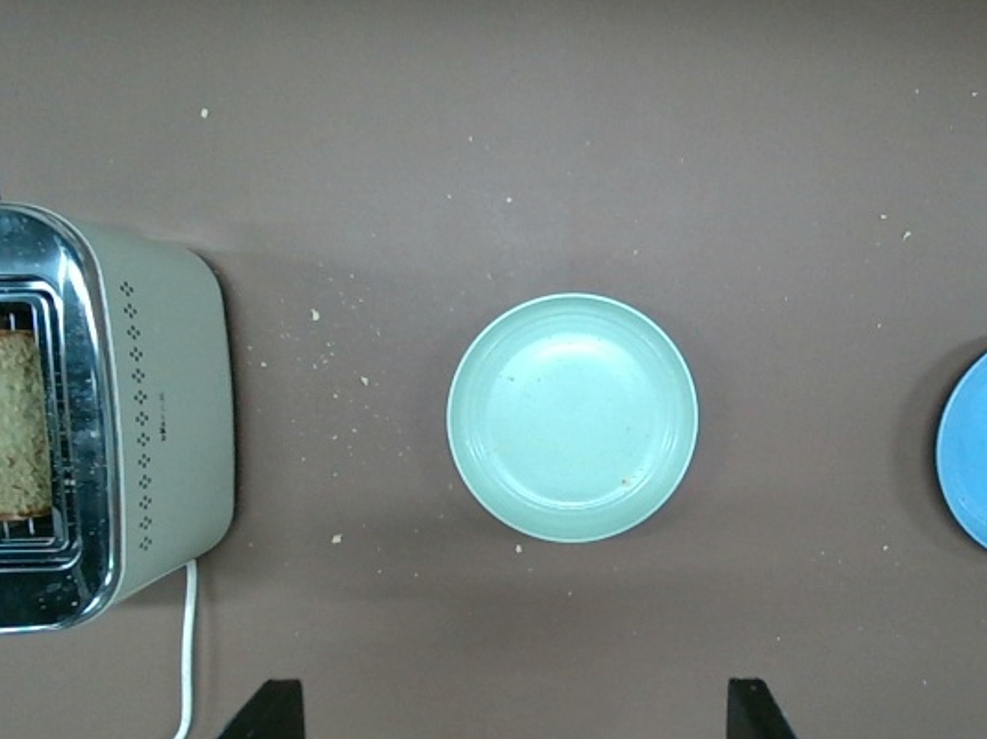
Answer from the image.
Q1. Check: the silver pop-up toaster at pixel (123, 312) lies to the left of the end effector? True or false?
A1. true

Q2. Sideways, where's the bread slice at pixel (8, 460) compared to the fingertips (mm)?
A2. left by 301mm

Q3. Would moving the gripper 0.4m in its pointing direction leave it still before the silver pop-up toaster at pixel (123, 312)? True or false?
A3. false

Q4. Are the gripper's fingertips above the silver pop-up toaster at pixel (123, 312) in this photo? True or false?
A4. false

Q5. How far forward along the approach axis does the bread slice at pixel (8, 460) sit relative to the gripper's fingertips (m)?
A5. approx. 0.236m

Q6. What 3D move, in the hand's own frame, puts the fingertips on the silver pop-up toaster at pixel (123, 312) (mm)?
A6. left by 252mm / up by 105mm / forward by 269mm

